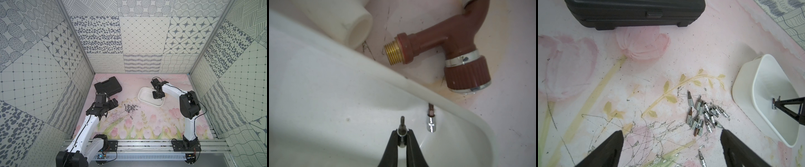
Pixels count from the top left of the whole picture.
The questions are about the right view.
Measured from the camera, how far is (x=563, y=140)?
0.160 m

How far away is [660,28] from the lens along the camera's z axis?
0.231 meters

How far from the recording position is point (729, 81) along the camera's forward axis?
0.309m

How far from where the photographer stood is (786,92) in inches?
13.61

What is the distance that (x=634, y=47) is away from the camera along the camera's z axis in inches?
8.13

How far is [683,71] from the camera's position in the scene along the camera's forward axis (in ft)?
0.815

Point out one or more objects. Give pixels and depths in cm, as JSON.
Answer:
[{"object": "white storage box", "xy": [766, 83], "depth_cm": 36.1}, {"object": "closed black tool case", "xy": [633, 6], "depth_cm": 15.0}]

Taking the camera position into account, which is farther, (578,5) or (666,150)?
(666,150)

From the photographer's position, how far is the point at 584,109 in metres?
0.171

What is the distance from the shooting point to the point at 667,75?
0.759ft

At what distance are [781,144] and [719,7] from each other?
50.5cm

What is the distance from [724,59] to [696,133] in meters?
0.209

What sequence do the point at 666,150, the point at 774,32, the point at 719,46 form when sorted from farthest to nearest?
the point at 774,32, the point at 719,46, the point at 666,150

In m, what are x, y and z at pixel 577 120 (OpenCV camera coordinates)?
(-0.148, 0.053, 0.166)

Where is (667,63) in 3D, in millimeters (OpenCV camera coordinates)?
(-9, -43, 233)

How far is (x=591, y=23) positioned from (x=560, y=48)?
0.207ft

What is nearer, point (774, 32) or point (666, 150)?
point (666, 150)

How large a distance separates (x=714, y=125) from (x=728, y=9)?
338 millimetres
